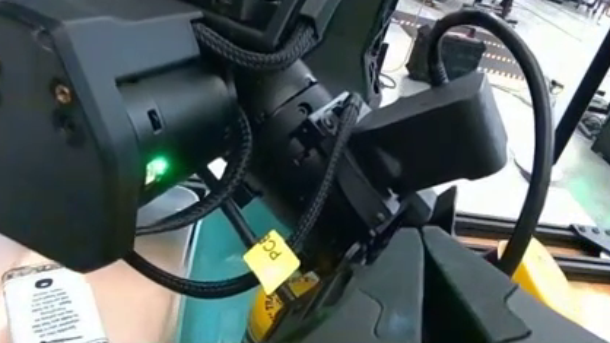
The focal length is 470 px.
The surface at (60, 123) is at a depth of 13.2 centimetres.
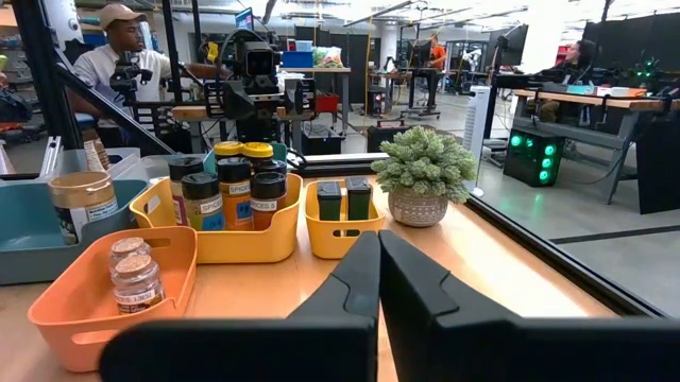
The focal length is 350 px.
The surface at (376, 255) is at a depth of 8.8 centimetres.
